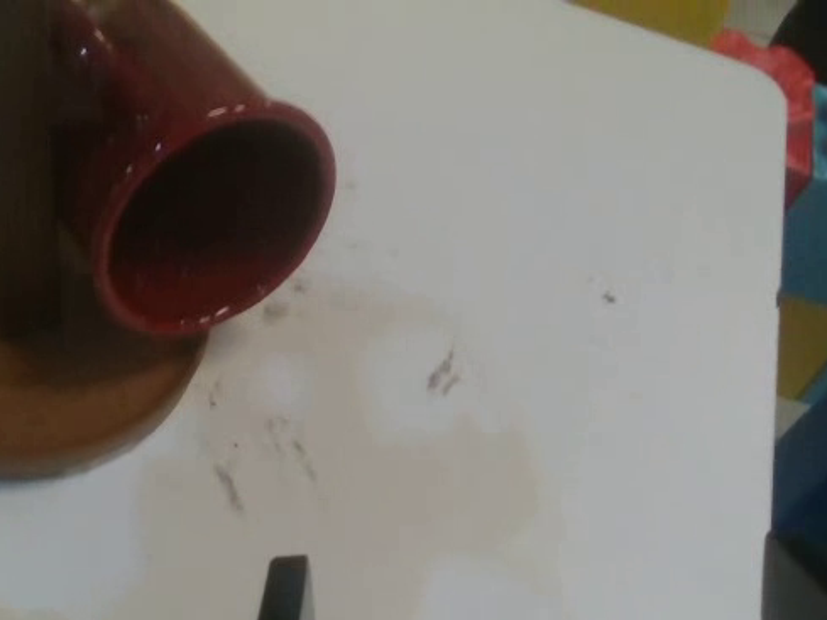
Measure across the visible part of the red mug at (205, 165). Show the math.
Physical span ≈ 9.9 cm
Opposite edges: (57, 168), (334, 163)
Apparent span = √((334 - 57)² + (168 - 163)²) = 277 px
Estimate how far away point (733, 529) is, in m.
0.44
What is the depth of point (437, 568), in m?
0.40
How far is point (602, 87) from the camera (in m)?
0.61
